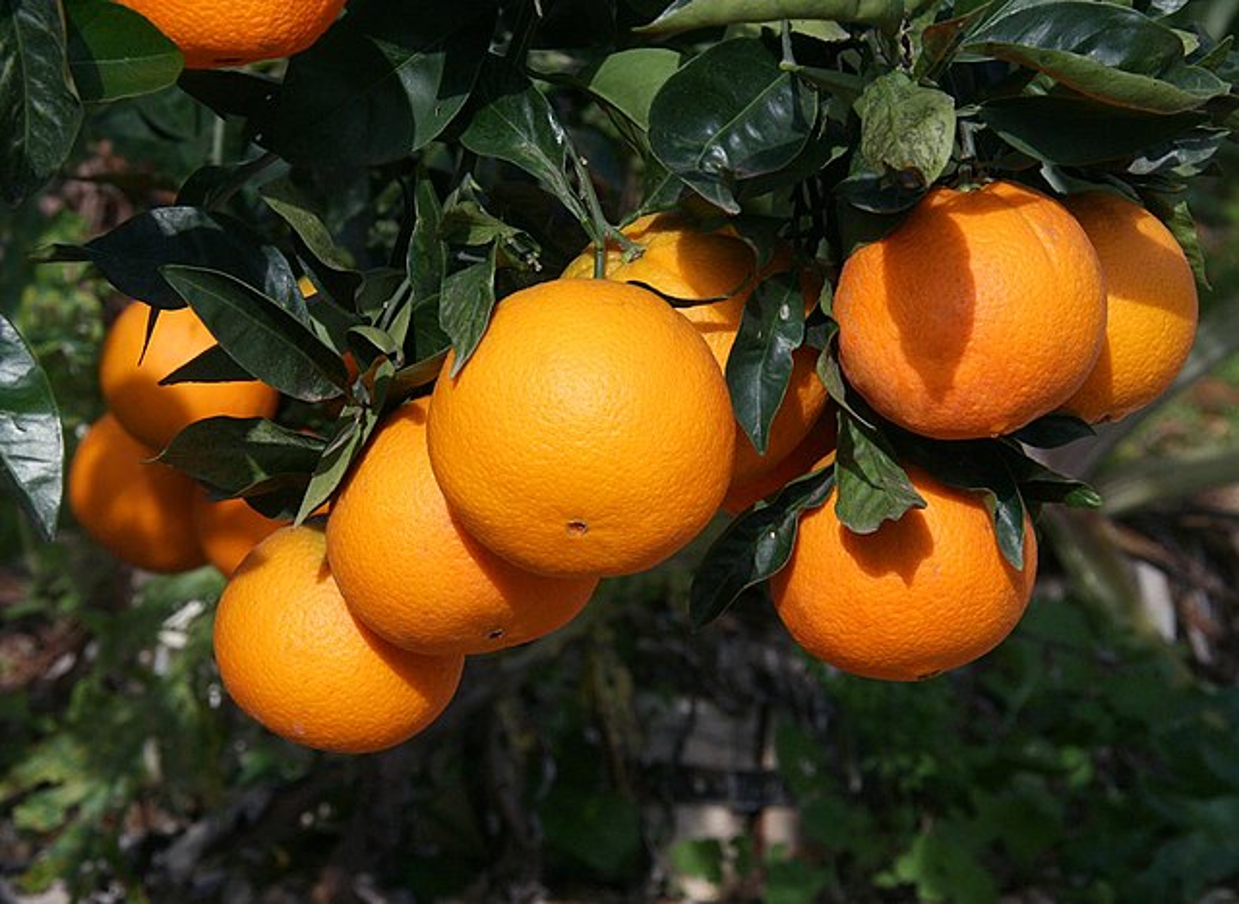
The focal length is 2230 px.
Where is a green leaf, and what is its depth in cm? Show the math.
Location: (260, 333)
Endpoints: (169, 264), (339, 393)
Size in pixels = √((339 − 169)² + (393 − 264)²) = 213 px
Real size ≈ 6.2 cm
Distance from the camera = focal length × real size / size in pixels = 2230 × 6.2 / 213 = 64.9 cm
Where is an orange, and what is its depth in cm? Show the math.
Location: (583, 430)
Endpoints: (444, 492), (719, 372)
Size in pixels = √((719 − 444)² + (492 − 372)²) = 300 px
Real size ≈ 8.1 cm
Distance from the camera = focal length × real size / size in pixels = 2230 × 8.1 / 300 = 60.2 cm
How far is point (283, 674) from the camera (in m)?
0.67
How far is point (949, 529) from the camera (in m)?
0.66
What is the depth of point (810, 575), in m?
0.67
